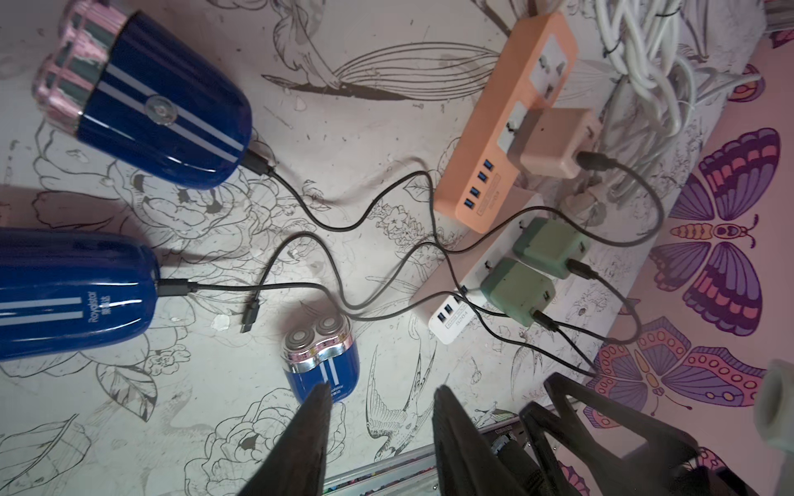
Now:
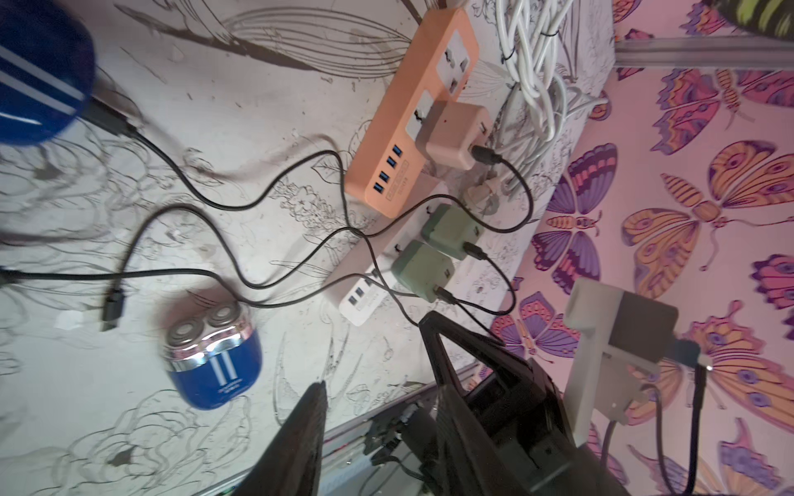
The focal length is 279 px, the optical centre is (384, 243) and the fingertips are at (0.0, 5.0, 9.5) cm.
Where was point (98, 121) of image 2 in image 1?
[249, 166]
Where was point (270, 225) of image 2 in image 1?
[367, 243]
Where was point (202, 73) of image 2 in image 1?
[318, 116]
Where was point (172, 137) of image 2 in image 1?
[294, 172]
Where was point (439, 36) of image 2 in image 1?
[532, 45]
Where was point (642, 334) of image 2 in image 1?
out of view
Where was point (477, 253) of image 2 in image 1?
[585, 272]
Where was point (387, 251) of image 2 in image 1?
[477, 268]
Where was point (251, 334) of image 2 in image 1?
[351, 344]
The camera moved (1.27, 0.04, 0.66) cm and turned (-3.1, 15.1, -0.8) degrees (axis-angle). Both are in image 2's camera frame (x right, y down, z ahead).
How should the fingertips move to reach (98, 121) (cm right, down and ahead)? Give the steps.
In image 1: (249, 166)
Lens distortion: small
Corrected for the turn = (249, 166) rotated by (3.1, -15.1, 0.8) degrees = (140, 130)
Parallax in x = 140 - 98 = 42 px
Pixels from centre = 140 - 384 = -244 px
Depth = (focal length * move right - pixels from centre * move ahead) / parallax = (279 * 1.27 - (-244) * 0.66) / 42 = (354.33 - (-161.04)) / 42 = 515.37 / 42 = 12.3 cm
Right of the camera ~ -12.6 cm
Down from the camera ~ -5.0 cm
From the fingertips = (right, down, depth) - fingertips = (-12.6, -5.0, 12.3) - (0.0, 5.0, 9.5) = (-12.6, -10.0, 2.8) cm
Between the fingers? no
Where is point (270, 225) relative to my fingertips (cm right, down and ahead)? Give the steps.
In image 1: (367, 243)
Lens distortion: small
Corrected for the turn = (367, 243) rotated by (3.1, -15.1, 0.8) degrees = (290, 227)
Parallax in x = 290 - 270 = 20 px
Pixels from centre = 290 - 384 = -94 px
Depth = (focal length * move right - pixels from centre * move ahead) / parallax = (279 * 1.27 - (-94) * 0.66) / 20 = (354.33 - (-62.04)) / 20 = 416.37 / 20 = 20.8 cm
Right of the camera ~ -8.4 cm
Down from the camera ~ -1.2 cm
From the fingertips = (right, down, depth) - fingertips = (-8.4, -1.2, 20.8) - (0.0, 5.0, 9.5) = (-8.4, -6.2, 11.3) cm
Between the fingers? no
